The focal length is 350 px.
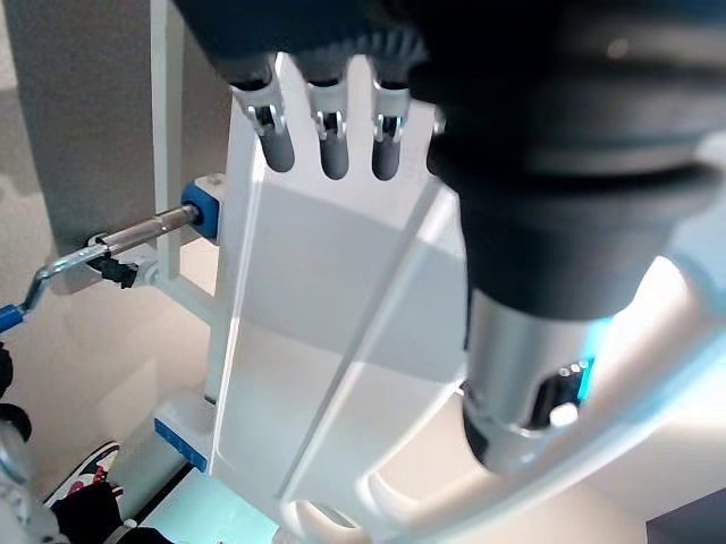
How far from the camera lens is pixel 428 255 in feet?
0.69

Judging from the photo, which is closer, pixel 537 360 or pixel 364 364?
pixel 537 360

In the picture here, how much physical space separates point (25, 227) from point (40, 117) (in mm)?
159

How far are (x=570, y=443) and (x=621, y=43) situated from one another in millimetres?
238

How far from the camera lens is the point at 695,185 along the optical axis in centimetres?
5.0

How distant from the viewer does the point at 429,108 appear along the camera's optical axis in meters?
0.18

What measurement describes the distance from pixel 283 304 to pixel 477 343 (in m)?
0.23

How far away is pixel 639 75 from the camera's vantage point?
4.3cm

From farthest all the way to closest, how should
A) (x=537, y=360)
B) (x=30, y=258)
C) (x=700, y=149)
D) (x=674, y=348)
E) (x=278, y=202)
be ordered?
(x=30, y=258), (x=278, y=202), (x=674, y=348), (x=537, y=360), (x=700, y=149)

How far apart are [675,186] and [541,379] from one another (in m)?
0.04

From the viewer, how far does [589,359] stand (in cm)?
7.1

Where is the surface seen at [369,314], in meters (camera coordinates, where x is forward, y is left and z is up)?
(0.246, 0.000, -0.017)

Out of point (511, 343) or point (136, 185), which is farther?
point (136, 185)

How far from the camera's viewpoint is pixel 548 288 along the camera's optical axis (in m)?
0.06

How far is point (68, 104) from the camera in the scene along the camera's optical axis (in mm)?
485

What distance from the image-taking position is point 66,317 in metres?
0.63

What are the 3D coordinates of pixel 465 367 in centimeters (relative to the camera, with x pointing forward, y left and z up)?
(22.2, -6.1, -4.9)
